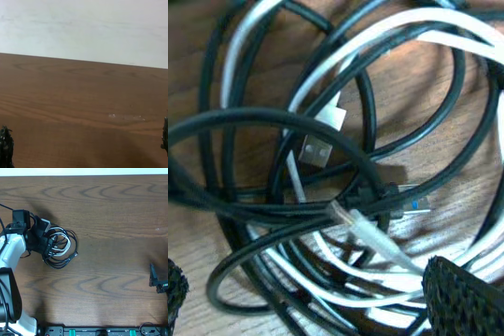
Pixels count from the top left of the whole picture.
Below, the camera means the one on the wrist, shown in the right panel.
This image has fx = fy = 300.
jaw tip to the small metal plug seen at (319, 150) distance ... 5 cm.
